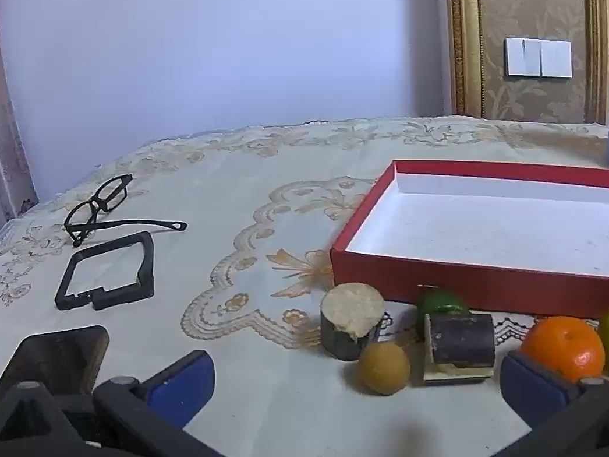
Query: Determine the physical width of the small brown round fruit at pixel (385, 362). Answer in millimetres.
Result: roughly 25 millimetres
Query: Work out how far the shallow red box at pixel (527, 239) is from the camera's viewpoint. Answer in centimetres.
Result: roughly 33.4 centimetres
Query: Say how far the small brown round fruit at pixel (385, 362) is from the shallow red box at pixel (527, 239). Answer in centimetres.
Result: roughly 18.9 centimetres
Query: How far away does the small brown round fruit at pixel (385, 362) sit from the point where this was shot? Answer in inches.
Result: roughly 8.1 inches
